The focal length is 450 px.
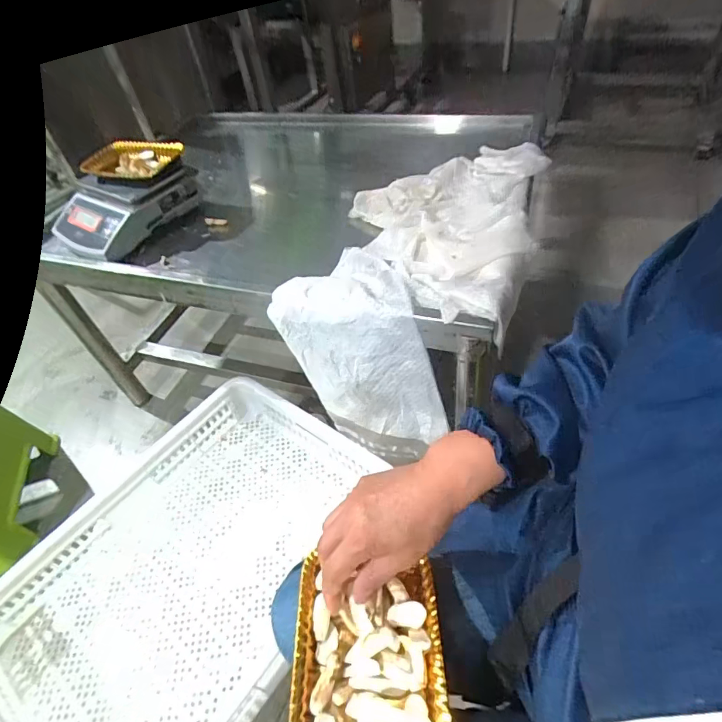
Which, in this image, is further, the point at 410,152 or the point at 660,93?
the point at 660,93

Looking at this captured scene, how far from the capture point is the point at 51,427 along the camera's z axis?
1.207 meters

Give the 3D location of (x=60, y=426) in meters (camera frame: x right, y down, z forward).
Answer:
(-0.807, 0.175, 1.205)

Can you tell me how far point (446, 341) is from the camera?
61.1cm

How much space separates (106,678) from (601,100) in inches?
78.27

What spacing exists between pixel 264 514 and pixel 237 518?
48mm

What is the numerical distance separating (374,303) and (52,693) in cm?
71.0

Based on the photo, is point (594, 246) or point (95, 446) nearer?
point (95, 446)

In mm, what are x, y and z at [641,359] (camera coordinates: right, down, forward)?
(145, -1, 232)

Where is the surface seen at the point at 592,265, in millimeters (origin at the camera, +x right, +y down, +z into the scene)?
(699, -287, 1351)

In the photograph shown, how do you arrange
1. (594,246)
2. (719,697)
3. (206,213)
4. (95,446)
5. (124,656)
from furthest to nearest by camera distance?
(594,246), (95,446), (206,213), (124,656), (719,697)

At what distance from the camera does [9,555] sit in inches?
34.89

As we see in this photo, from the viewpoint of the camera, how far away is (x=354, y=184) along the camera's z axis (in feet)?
3.172

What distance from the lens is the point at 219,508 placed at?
0.797 m

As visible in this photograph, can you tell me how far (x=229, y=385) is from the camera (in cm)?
85.7

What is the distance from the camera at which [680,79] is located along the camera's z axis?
1629 millimetres

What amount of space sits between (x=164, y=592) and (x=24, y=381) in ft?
2.961

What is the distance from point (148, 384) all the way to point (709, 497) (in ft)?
4.211

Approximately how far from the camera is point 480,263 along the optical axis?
0.647 meters

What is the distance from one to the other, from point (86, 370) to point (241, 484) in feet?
2.485

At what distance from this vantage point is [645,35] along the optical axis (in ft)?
6.348

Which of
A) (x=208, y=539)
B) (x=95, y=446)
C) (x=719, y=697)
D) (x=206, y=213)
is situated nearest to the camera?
(x=719, y=697)

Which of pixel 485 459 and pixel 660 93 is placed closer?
pixel 485 459
